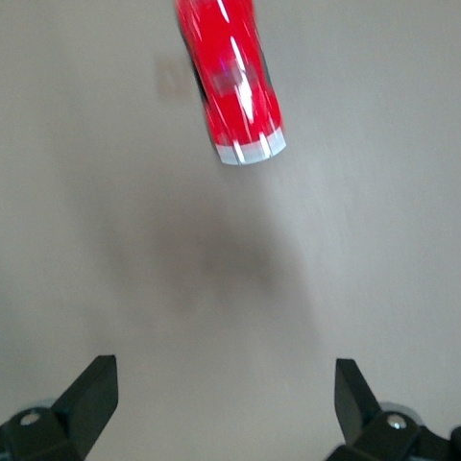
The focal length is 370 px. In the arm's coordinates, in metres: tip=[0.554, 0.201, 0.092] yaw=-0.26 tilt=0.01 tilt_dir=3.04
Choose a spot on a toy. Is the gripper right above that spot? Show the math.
Toy: pixel (218, 28)
Spot straight below the gripper: (238, 300)
Error right in the picture: about -0.007 m
Error up in the picture: about 0.170 m
Picture right, in the arm's axes = (cos(yaw), sin(yaw)) = (cos(-0.26), sin(-0.26)) = (0.966, -0.257)
Picture up, in the arm's axes = (-sin(yaw), cos(yaw)) = (0.257, 0.966)
Move = error right * picture right + error up * picture up = -0.007 * (0.966, -0.257) + 0.170 * (0.257, 0.966) = (0.037, 0.166) m
New position = tip + move = (0.554, 0.201) + (0.037, 0.166) = (0.591, 0.367) m
Length of the move = sqrt(0.037^2 + 0.166^2) = 0.170 m
Lined up (within 0.02 m)? 0.170 >= 0.02, so no
